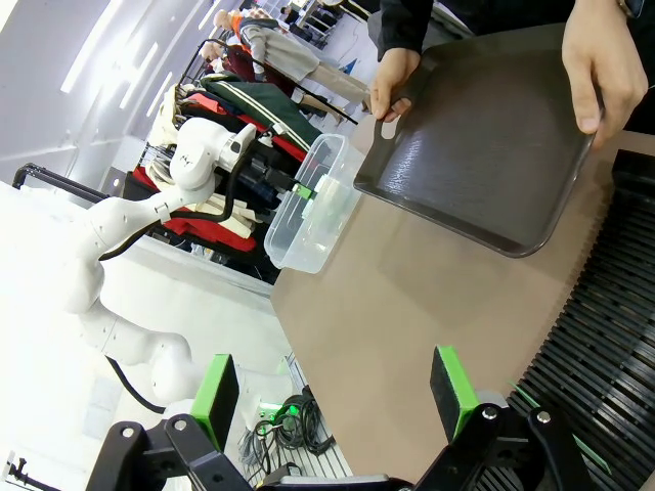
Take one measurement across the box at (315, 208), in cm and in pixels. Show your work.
Real size ≈ 29.9 cm
Endpoints: (284, 268), (350, 145)
Size in the image = sqrt((350 - 284)^2 + (268 - 145)^2) = 140 px
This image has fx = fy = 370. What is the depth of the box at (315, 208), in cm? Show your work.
Depth = focal length * real size / size in the image = 370 * 29.9 / 140 = 79.0 cm
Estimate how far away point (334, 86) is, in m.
2.990
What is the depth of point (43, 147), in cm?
251.3
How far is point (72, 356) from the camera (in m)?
1.753
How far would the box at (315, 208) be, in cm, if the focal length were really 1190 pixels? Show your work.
Depth = focal length * real size / size in the image = 1190 * 29.9 / 140 = 254.2 cm
